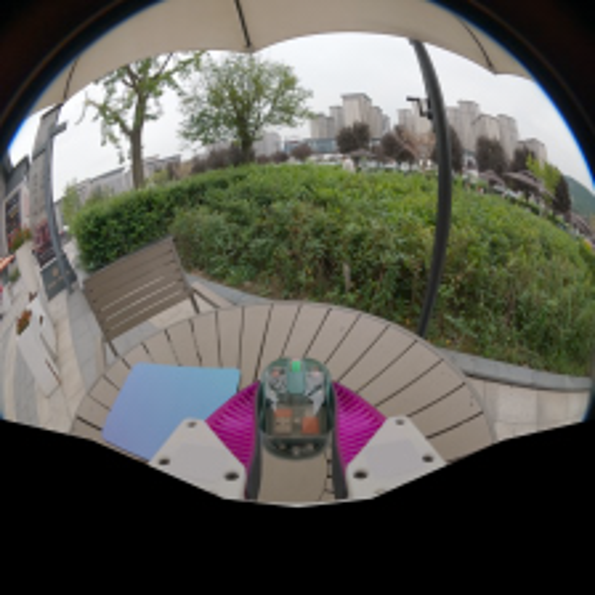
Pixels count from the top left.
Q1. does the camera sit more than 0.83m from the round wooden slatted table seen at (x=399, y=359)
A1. No

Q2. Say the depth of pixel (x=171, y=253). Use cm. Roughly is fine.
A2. 92cm, roughly.

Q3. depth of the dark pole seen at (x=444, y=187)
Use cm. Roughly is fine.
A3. It's 55cm away.

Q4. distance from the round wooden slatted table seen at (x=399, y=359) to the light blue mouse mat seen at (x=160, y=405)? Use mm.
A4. About 445mm.

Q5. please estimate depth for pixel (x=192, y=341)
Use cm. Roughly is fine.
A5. About 48cm from the camera.

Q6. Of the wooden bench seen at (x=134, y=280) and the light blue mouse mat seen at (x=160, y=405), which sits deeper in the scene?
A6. The wooden bench is further away.

